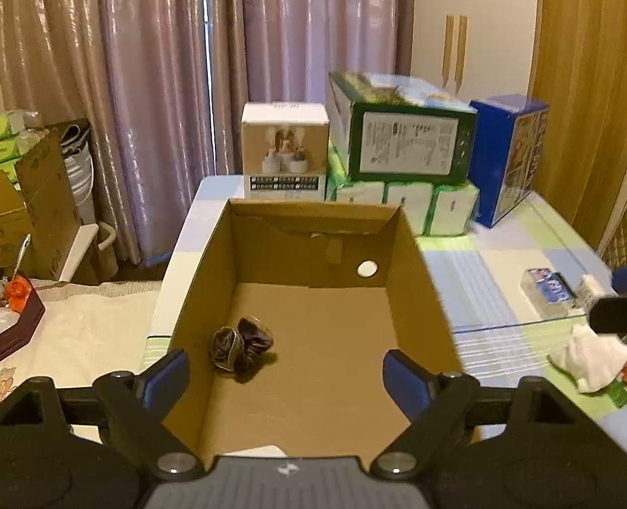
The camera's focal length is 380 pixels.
1. Taking the open box seen at [421, 267] as the reference, how far behind it is the point at [399, 303] in depth?
[1] 8.3 centimeters
[2] 4.7 centimeters
[3] 2.7 centimeters
[4] 1.5 centimeters
1
2. I need the actual distance from the table seen at [499, 267] to the blue packet seen at [547, 289], not the on-screen one.
[1] 6.5 centimeters
[2] 17.0 centimeters
[3] 10.5 centimeters
3
3. Give the depth of the dark scrunchie seen at [242, 347] relative to the camera.
[1] 38.1 centimeters
[2] 22.3 centimeters
[3] 65.2 centimeters
[4] 13.0 centimeters
1
4. What's the distance between the dark scrunchie seen at [242, 347] and the open box seen at [421, 267]?
[1] 38.3 centimeters
[2] 20.0 centimeters
2
5. How far away from the viewer does the blue packet seen at [547, 289] sit?
[1] 48.1 centimeters
[2] 26.2 centimeters
[3] 14.3 centimeters
1
6. How far back from the lens is the crumpled tissue seen at [592, 355]?
[1] 35.4 centimeters
[2] 68.7 centimeters
1
7. What's the distance from my viewpoint to the table seen at [499, 267]?
[1] 38.4 centimeters
[2] 57.3 centimeters
2
8. What's the range from the camera to the point at [318, 275]?
[1] 50.3 centimeters
[2] 381.5 centimeters
[3] 98.9 centimeters
[4] 194.2 centimeters
1
